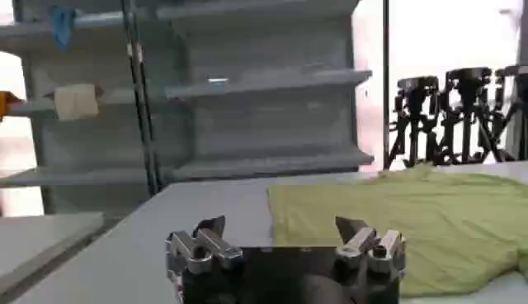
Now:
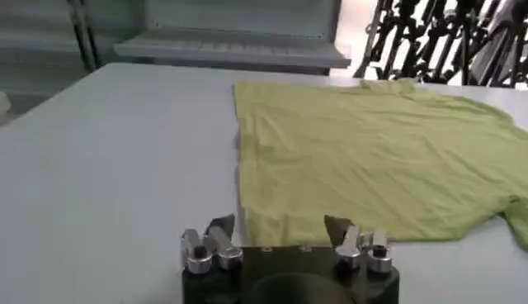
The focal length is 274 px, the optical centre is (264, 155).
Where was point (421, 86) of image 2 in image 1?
[438, 169]
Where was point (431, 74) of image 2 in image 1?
[459, 158]
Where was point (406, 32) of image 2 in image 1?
[420, 126]
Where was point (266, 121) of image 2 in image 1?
[295, 213]
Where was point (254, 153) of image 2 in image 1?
[285, 238]
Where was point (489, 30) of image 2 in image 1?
[504, 112]
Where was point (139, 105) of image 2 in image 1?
[194, 212]
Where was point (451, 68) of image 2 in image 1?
[480, 150]
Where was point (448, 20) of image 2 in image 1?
[457, 110]
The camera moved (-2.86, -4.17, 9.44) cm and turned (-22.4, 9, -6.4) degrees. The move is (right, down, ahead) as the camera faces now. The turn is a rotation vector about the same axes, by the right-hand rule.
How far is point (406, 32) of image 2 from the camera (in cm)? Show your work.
Same point in image 1: (420, 126)
Lens distortion: small
With the camera's turn undone = (420, 126) rotated by (22.4, -9, 6.4) degrees = (389, 31)
Disparity in x = 389 - 406 = -17 px
Pixels from centre = 389 - 264 = 125 px
Depth = (focal length * move right - pixels from centre * move ahead) / disparity = (274 * (-2.86) - 125 * 9.44) / (-17) = (-783.64 - 1180) / (-17) = -1963.64 / (-17) = 115.5 cm
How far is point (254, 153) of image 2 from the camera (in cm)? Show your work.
Same point in image 1: (285, 238)
Lens distortion: small
With the camera's turn undone = (285, 238) rotated by (22.4, -9, 6.4) degrees = (238, 128)
Disparity in y = 128 - 153 = -25 px
Pixels from centre = 128 - 155 = -27 px
Depth = (focal length * move down - pixels from centre * move ahead) / disparity = (274 * (-4.17) - (-27) * 9.44) / (-25) = (-1142.58 - (-254.88)) / (-25) = -887.7 / (-25) = 35.5 cm
